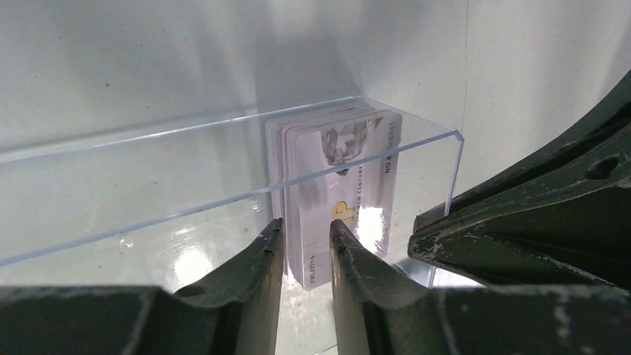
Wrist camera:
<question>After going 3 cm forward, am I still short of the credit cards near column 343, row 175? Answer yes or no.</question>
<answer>No.</answer>
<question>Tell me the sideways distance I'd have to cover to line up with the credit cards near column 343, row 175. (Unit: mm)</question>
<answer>For the credit cards near column 343, row 175: 16 mm to the right.</answer>
